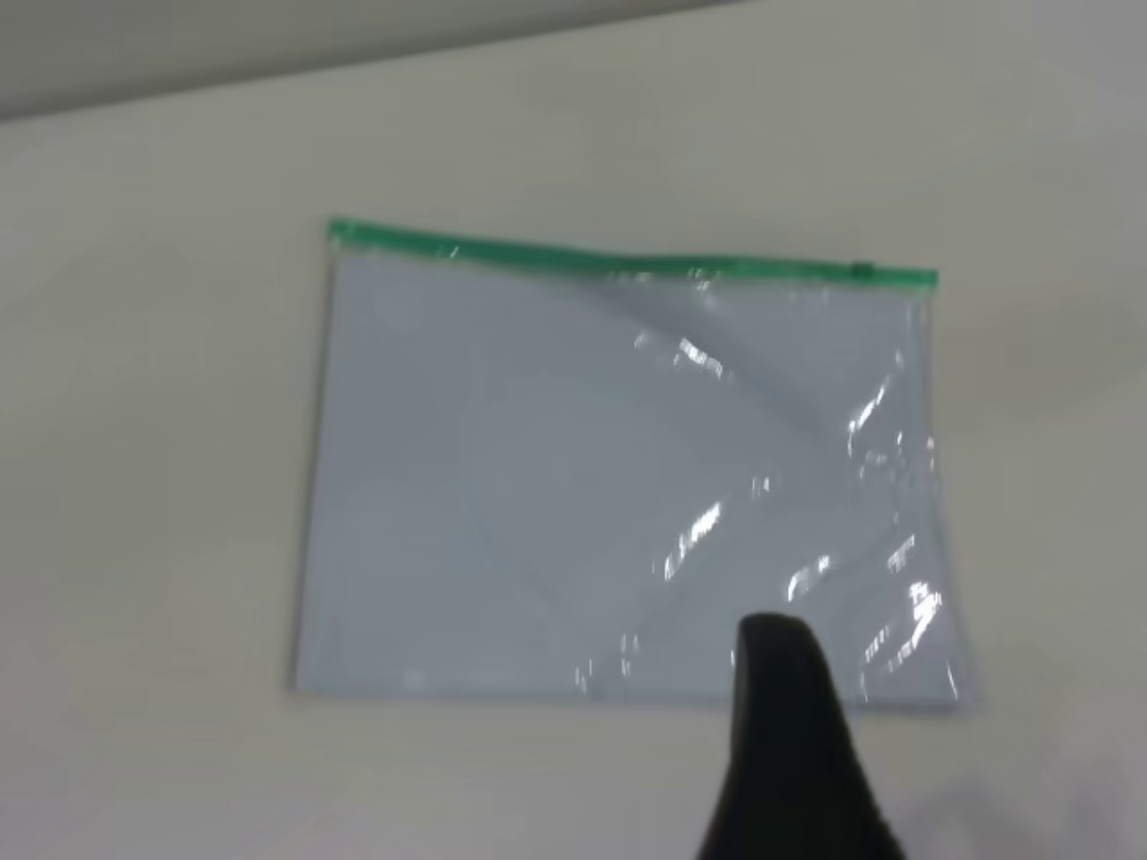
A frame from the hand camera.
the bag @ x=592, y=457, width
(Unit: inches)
About 11.6 inches.

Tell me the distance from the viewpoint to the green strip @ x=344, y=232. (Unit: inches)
Depth: 22.0 inches.

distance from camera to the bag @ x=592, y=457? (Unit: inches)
Roughly 21.0 inches.

